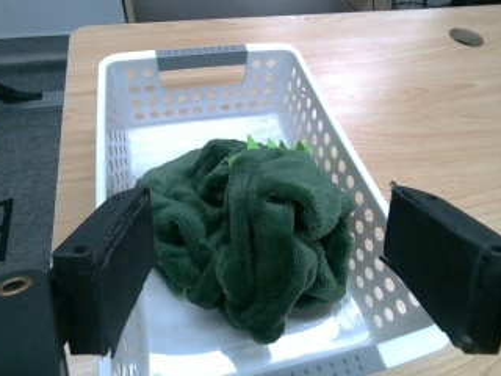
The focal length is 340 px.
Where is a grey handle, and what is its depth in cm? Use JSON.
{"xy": [226, 55], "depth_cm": 29.7}
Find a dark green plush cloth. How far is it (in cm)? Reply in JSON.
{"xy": [254, 242], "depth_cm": 17.9}
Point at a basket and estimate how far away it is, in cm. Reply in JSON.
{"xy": [374, 332], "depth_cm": 22.7}
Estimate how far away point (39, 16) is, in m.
1.253
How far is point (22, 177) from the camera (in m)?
1.010
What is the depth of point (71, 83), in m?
0.368
